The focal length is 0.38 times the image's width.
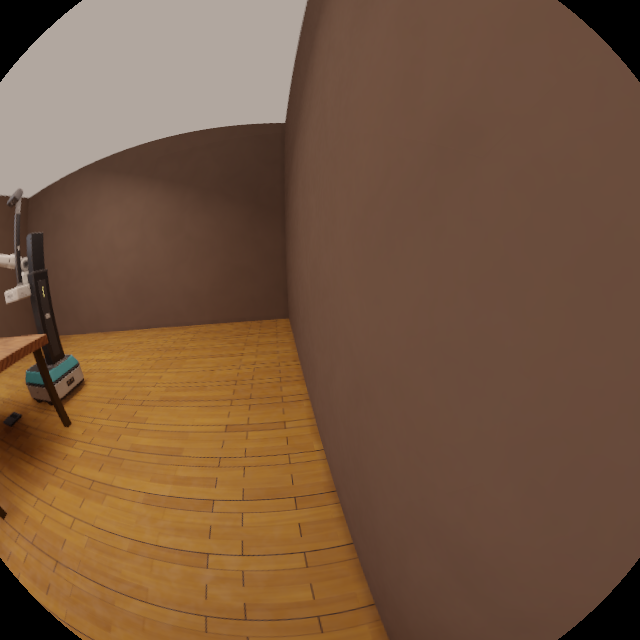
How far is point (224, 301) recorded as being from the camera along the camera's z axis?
9.313ft

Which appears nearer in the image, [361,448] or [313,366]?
[361,448]

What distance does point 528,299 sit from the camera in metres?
0.110

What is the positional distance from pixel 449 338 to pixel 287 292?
284.0 centimetres

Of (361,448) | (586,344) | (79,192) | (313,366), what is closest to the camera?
(586,344)

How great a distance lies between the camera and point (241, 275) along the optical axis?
2794mm

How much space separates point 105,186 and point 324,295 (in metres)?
3.704

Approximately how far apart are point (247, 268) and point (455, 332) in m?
2.856

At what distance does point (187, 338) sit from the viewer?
2.380 m

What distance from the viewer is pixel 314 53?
0.533 metres

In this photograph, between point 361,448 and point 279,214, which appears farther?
point 279,214

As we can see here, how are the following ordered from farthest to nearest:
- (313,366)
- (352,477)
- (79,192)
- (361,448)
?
(79,192)
(313,366)
(352,477)
(361,448)

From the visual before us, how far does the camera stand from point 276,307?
9.809 feet

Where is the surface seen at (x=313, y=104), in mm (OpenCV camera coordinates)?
(-25, -815, 651)

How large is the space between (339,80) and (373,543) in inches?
42.22

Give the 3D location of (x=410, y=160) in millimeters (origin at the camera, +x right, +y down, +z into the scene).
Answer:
(100, -176, 212)

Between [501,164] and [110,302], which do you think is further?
[110,302]

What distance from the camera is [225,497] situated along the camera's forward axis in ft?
2.295

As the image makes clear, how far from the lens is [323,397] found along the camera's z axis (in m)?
0.891

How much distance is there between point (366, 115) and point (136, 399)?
1851 mm

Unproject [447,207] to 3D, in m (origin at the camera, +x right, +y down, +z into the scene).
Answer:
(0.112, -0.099, 0.175)

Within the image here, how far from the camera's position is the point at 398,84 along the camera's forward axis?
18.3 centimetres

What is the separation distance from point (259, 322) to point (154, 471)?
226.7cm
